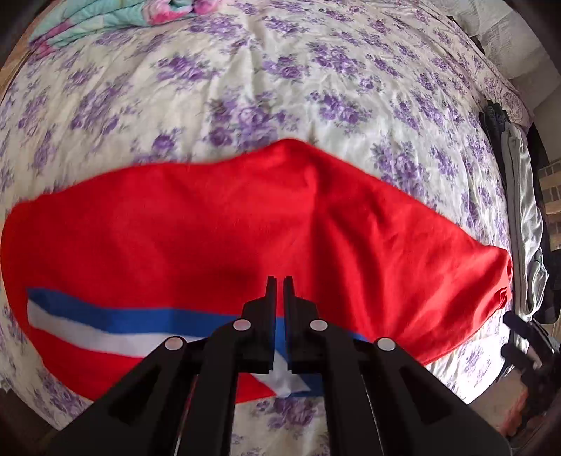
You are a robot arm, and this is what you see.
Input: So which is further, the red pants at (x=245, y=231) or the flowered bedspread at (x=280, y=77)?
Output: The flowered bedspread.
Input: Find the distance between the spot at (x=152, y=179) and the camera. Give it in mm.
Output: 121 mm.
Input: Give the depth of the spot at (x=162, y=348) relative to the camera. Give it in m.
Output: 0.061 m.
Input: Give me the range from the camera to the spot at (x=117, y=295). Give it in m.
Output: 0.105 m.
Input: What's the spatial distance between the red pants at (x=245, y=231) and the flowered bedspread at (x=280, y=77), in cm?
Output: 15.9 cm.
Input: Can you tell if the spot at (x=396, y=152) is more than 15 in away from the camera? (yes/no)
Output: No.
